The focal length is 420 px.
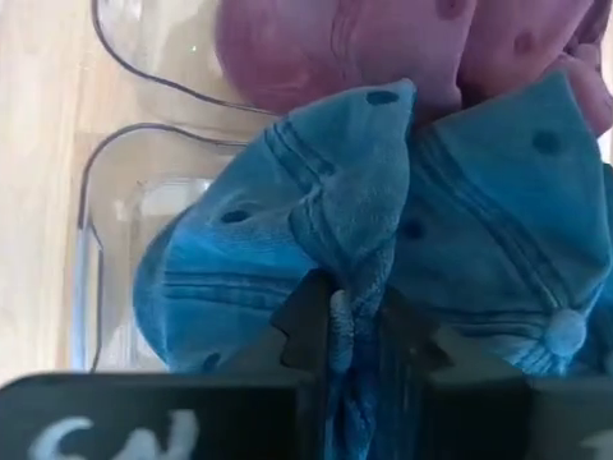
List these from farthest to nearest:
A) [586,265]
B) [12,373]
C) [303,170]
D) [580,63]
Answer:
[12,373]
[580,63]
[586,265]
[303,170]

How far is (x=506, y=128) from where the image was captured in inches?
6.51

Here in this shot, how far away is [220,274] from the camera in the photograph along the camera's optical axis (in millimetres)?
118

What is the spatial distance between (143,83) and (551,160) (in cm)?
25.8

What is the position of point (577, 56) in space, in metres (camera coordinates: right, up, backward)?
(0.163, 0.104, -0.253)

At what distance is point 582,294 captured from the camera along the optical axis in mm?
152

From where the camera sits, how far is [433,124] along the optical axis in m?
0.177

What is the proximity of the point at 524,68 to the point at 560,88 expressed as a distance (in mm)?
25

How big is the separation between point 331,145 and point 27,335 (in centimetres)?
25.7

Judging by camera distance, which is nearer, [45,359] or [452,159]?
[452,159]

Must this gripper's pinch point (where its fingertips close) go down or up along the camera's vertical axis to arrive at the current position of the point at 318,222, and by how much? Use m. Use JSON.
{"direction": "up", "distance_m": 0.020}

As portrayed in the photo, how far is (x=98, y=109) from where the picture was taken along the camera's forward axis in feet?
0.924

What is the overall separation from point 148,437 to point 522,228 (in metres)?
0.162

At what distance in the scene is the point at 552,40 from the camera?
18.1cm

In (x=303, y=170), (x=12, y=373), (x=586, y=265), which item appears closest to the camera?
(x=303, y=170)

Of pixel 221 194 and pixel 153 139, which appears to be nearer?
pixel 221 194

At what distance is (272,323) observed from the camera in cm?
7.4

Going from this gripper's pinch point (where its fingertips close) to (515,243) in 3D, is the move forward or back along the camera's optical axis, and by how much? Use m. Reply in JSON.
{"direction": "forward", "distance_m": 0.055}

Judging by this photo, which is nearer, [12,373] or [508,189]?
[508,189]

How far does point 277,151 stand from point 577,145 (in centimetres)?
11.5

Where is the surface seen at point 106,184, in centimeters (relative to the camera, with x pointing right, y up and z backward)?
(-13.8, 3.1, -28.3)

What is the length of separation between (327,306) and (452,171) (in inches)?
4.37

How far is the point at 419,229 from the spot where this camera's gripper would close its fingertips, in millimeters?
83

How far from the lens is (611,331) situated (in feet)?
0.694

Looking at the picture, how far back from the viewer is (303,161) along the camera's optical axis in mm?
121

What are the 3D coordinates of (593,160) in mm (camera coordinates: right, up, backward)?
(106, 26, -156)

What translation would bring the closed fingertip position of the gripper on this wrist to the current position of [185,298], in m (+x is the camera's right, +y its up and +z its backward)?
(-0.043, -0.001, -0.012)
